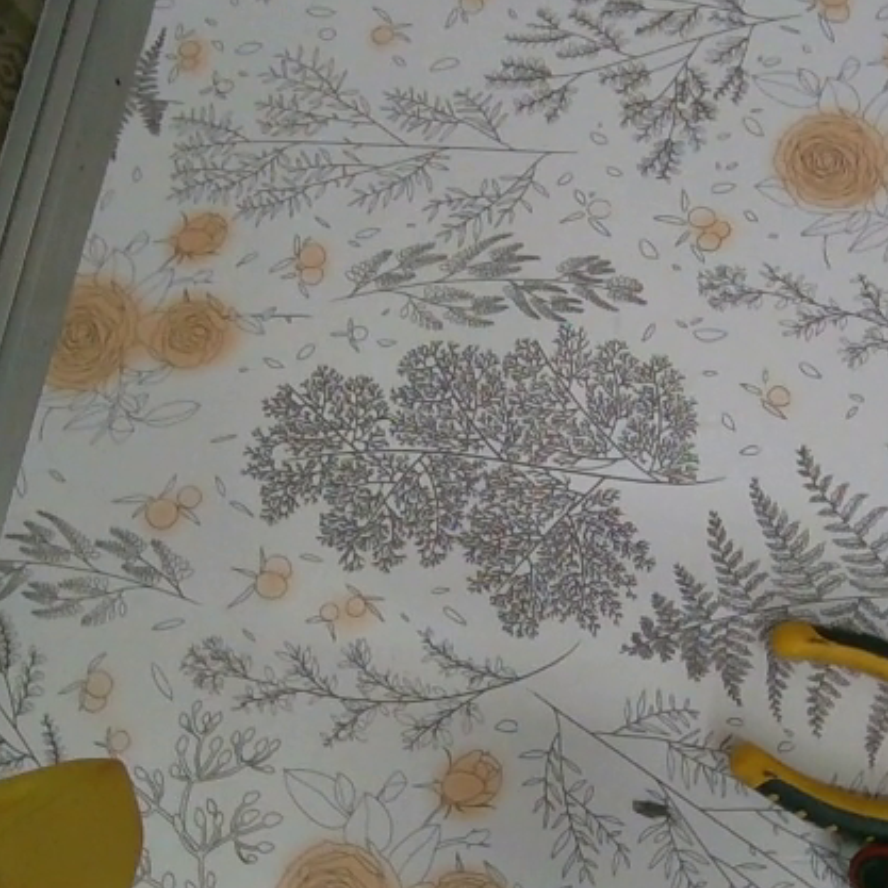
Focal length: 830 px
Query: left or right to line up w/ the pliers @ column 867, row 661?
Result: Right.
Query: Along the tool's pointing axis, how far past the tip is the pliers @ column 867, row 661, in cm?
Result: 13.0 cm.
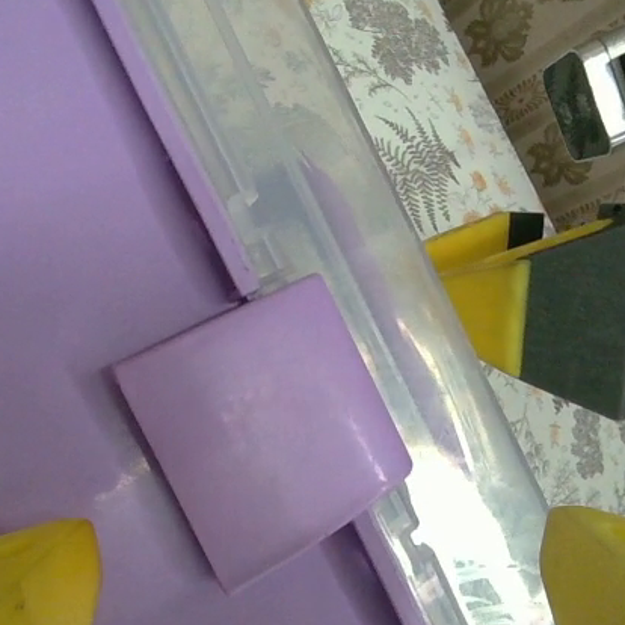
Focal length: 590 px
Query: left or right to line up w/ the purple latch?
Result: Left.
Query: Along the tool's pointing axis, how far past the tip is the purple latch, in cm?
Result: 1.3 cm.
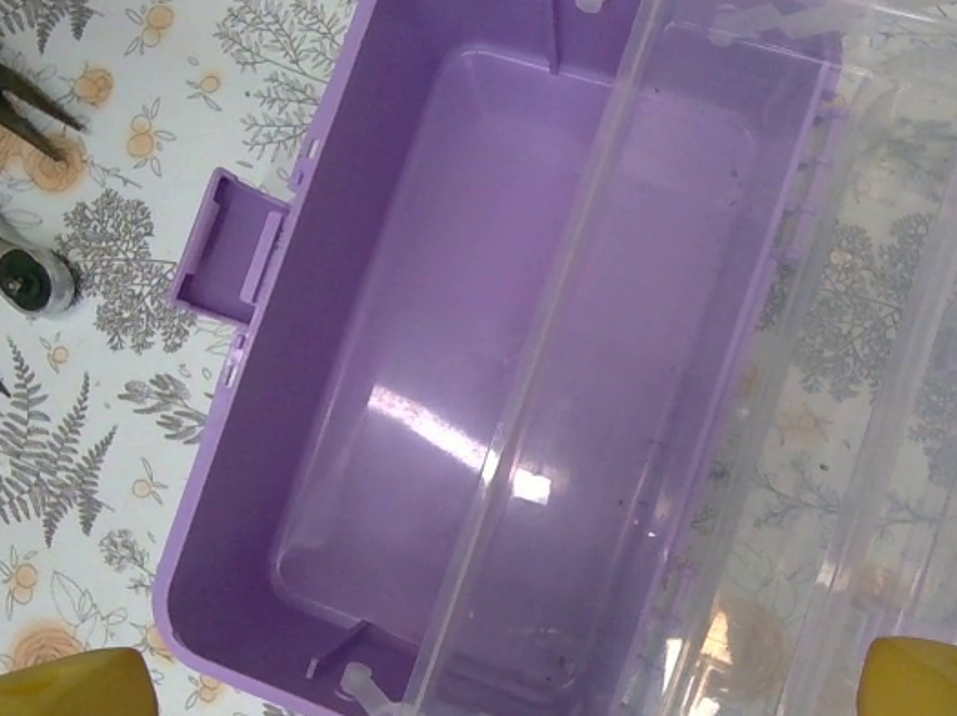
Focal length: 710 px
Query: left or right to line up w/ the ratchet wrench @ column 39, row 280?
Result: Left.
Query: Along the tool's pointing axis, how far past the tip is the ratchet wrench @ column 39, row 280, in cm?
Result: 23.2 cm.
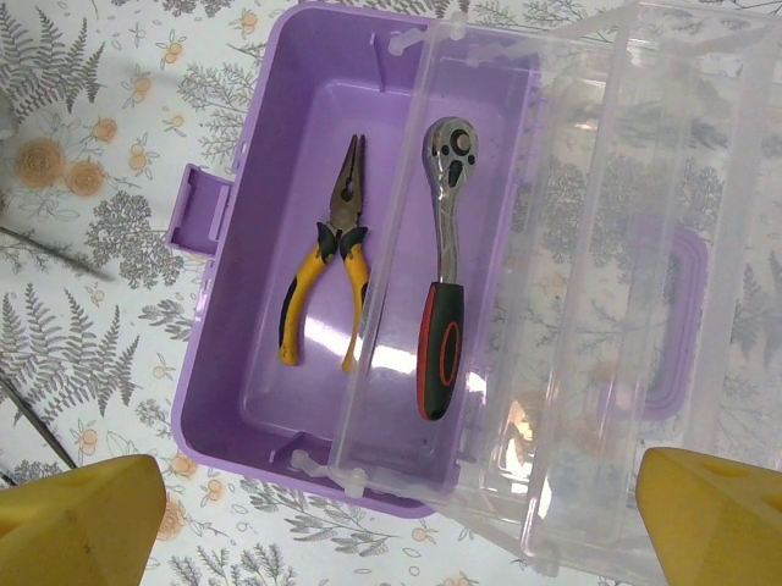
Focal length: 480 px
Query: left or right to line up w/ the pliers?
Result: Left.
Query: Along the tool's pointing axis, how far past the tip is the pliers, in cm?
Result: 24.5 cm.
